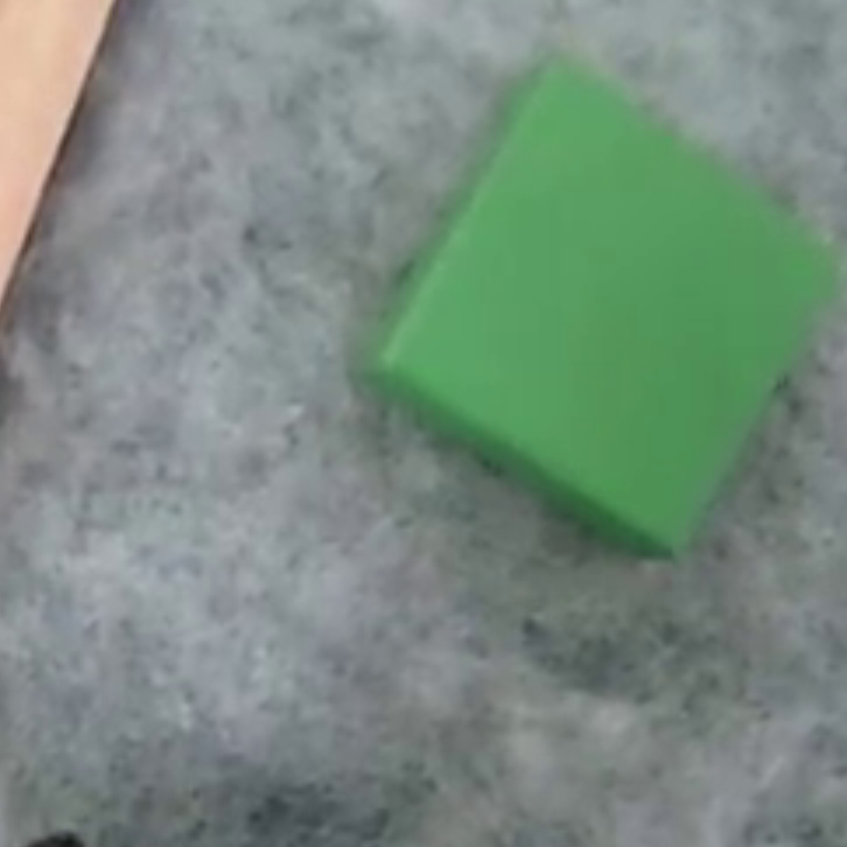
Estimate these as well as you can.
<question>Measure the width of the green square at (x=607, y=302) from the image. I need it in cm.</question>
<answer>3.6</answer>
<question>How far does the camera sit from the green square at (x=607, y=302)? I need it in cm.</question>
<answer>15.2</answer>
